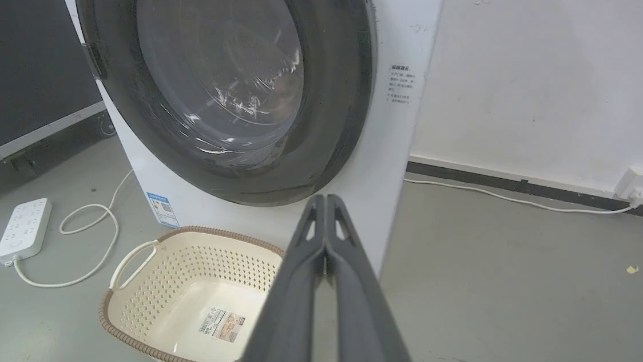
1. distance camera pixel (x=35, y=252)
70.8 cm from the camera.
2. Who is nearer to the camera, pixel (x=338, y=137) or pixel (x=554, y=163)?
Closer: pixel (x=338, y=137)
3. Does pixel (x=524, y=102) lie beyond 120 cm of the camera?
no
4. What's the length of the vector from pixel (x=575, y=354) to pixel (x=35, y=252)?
It comes to 130.8 cm.
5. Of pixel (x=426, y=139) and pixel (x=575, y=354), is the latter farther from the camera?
no
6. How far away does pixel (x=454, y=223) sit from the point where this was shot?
82.2 cm from the camera.
